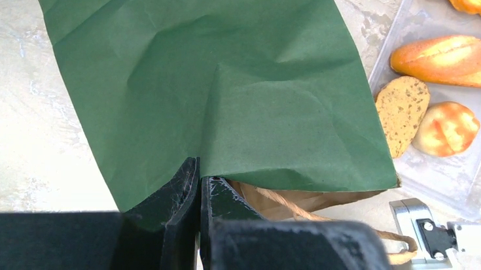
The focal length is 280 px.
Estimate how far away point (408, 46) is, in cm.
38.8
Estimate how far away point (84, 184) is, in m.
0.364
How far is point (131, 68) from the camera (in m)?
0.215
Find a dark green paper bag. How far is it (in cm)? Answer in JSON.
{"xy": [152, 12], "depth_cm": 21.9}
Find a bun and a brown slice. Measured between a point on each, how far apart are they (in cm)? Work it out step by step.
Bun: at (446, 60), depth ≈ 36.4 cm
Brown slice: at (404, 96), depth ≈ 38.3 cm
Offset across the image ≈ 6.3 cm
Depth offset = 38.3 - 36.4 = 1.9 cm
Distance = √(offset across the image² + depth offset²) = √(6.3² + 1.9²) = 6.6 cm
